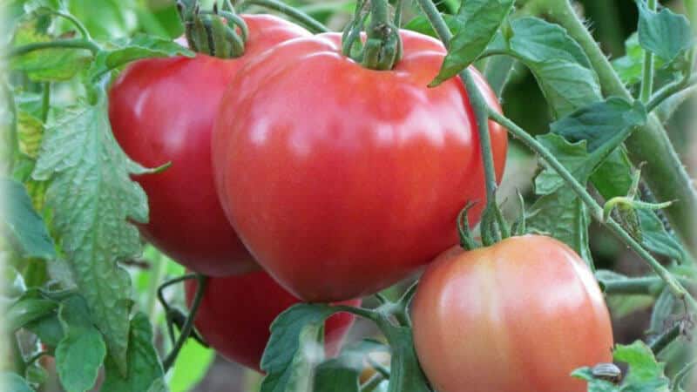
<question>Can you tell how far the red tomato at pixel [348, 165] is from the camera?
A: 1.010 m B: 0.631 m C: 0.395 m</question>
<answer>B: 0.631 m</answer>
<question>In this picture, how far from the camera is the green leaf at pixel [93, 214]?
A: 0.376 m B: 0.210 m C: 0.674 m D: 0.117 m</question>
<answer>C: 0.674 m</answer>
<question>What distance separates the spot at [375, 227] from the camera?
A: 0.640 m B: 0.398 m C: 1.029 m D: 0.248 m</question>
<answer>A: 0.640 m</answer>
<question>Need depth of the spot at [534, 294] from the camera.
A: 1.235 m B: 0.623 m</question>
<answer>B: 0.623 m</answer>
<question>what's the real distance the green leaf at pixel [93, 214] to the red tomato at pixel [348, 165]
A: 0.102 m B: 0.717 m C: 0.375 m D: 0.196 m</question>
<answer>A: 0.102 m</answer>
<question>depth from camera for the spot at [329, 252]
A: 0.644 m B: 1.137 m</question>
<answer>A: 0.644 m</answer>
